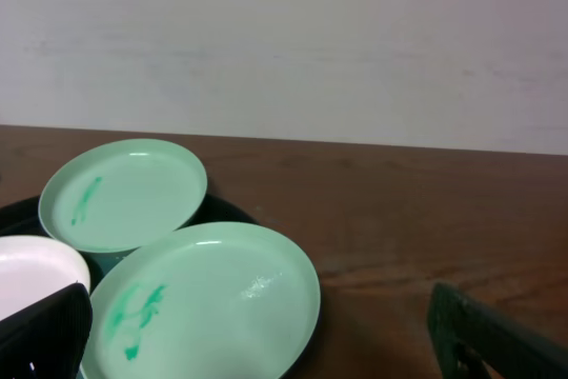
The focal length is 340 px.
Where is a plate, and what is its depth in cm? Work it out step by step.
Pixel: (124, 194)
Endpoints: (45, 228), (199, 162)
Span in pixels = sqrt((199 - 45)**2 + (228 - 162)**2) = 168 px
True span ~ 18.3 cm
Depth = focal length * true span / span in pixels = 340 * 18.3 / 168 = 37.0 cm
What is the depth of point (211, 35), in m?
0.543
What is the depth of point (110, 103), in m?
0.612
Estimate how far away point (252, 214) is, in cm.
42.0
